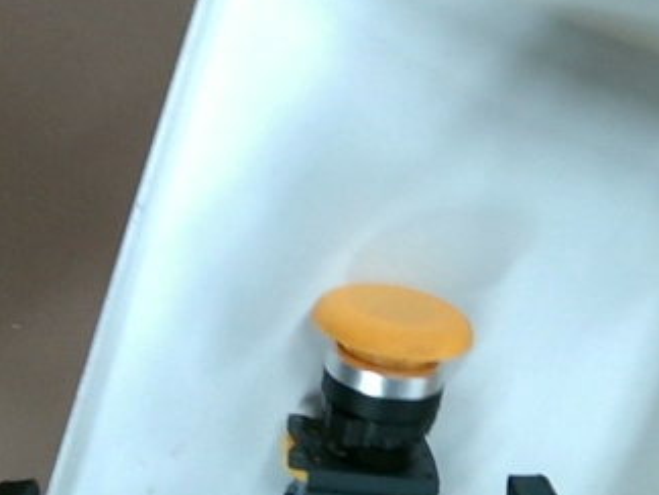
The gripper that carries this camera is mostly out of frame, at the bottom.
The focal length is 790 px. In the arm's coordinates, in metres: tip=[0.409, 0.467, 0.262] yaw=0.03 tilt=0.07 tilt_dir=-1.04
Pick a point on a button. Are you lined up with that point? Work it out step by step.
Button: pixel (375, 455)
Going straight down, the gripper lands at: (277, 399)
Error right in the image ~ 0.024 m
Error up in the image ~ -0.006 m
Image right, in the arm's axes = (cos(yaw), sin(yaw)) = (cos(0.03), sin(0.03)) = (1.000, 0.030)
Image up, in the arm's axes = (-sin(yaw), cos(yaw)) = (-0.030, 1.000)
Move = error right * image right + error up * image up = 0.024 * (1.000, 0.030) + (-0.006) * (-0.030, 1.000) = (0.024, -0.005) m
Goal = tip + move = (0.409, 0.467) + (0.024, -0.005) = (0.433, 0.462) m
Distance to move = sqrt(0.024**2 + (-0.005)**2) = 0.025 m
Lined up (within 0.02 m)? 0.025 >= 0.02, so no
